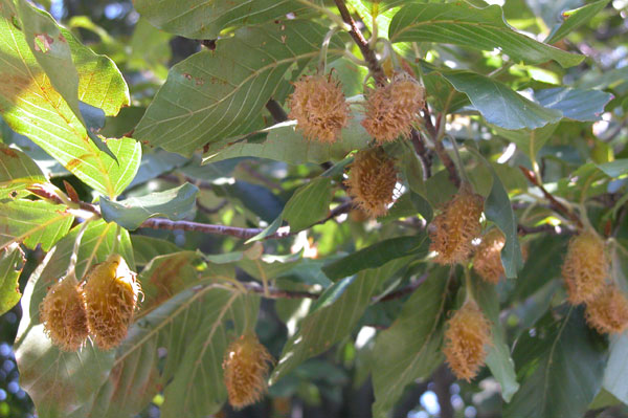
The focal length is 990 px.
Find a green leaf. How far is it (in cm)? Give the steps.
Location: (227, 85)
Endpoints: (139, 139), (321, 26)
Span in the image = sqrt((321 - 139)^2 + (139 - 26)^2) = 214 px
True span: about 4.8 cm
Depth = focal length * true span / span in the image = 990 * 4.8 / 214 = 22.2 cm
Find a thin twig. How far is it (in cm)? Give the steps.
Location: (551, 197)
Endpoints: (519, 166), (581, 226)
Span in the image = sqrt((581 - 519)^2 + (226 - 166)^2) = 86 px
True span: about 2.5 cm
Depth = focal length * true span / span in the image = 990 * 2.5 / 86 = 28.8 cm
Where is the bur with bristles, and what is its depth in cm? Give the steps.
Location: (110, 301)
Endpoints: (107, 349), (114, 254)
Span in the image = sqrt((114 - 107)^2 + (349 - 254)^2) = 95 px
True span: about 2.1 cm
Depth = focal length * true span / span in the image = 990 * 2.1 / 95 = 21.9 cm
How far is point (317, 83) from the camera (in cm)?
20.8
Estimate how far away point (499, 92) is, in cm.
21.7
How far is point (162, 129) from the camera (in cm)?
22.1
